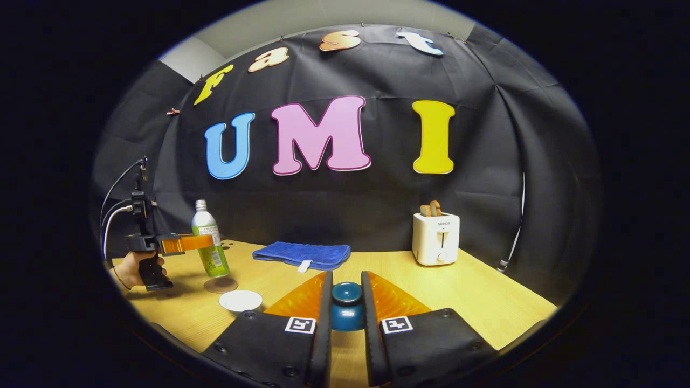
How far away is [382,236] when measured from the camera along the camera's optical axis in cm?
67.5

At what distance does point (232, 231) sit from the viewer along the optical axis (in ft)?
2.546

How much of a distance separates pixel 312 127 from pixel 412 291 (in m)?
0.698

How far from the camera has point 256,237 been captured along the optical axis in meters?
0.764

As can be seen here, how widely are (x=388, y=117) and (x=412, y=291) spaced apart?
635 mm

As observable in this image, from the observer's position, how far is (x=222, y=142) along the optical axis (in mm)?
688

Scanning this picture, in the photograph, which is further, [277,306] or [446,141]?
[446,141]

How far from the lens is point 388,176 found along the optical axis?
0.616 m

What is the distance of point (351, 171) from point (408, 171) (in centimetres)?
21.1

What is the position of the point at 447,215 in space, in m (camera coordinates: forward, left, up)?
(0.512, -0.342, -0.063)

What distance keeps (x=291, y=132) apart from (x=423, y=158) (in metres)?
0.531

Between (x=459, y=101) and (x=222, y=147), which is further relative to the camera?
(x=222, y=147)

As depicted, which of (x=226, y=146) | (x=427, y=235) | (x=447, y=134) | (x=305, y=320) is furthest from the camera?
(x=226, y=146)

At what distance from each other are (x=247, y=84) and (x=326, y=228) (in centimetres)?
97.5

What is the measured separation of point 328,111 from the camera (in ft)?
1.982

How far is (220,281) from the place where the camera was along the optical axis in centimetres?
35.4

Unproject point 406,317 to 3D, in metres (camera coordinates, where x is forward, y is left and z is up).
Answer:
(0.063, -0.030, -0.067)

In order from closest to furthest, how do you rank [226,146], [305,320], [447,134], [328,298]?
1. [305,320]
2. [328,298]
3. [447,134]
4. [226,146]

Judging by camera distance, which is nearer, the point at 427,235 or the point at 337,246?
the point at 427,235

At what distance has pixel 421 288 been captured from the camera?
1.117 ft

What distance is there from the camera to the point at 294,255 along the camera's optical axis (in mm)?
631

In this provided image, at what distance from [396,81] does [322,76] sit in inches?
12.98

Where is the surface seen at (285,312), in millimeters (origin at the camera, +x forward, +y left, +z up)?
(74, 34, -74)
